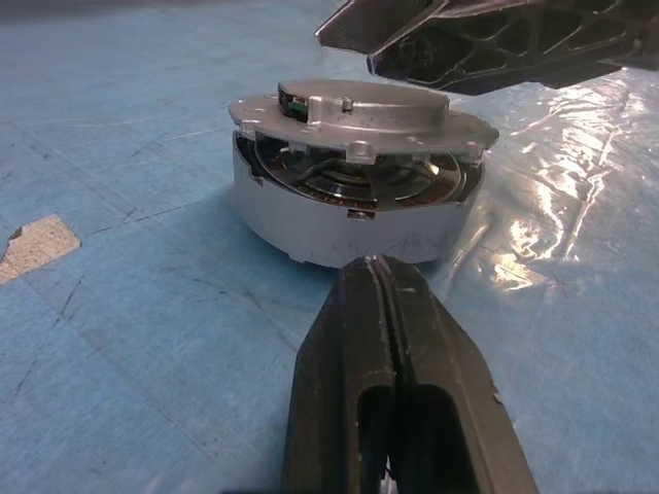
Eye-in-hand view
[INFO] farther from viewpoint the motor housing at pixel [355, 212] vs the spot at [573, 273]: the spot at [573, 273]
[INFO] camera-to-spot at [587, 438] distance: 0.109 meters
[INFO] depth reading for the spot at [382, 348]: 0.064 meters
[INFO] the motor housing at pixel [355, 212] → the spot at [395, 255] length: 0.023 meters
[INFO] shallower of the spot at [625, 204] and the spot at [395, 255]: the spot at [395, 255]
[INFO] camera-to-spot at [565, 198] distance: 0.213 meters
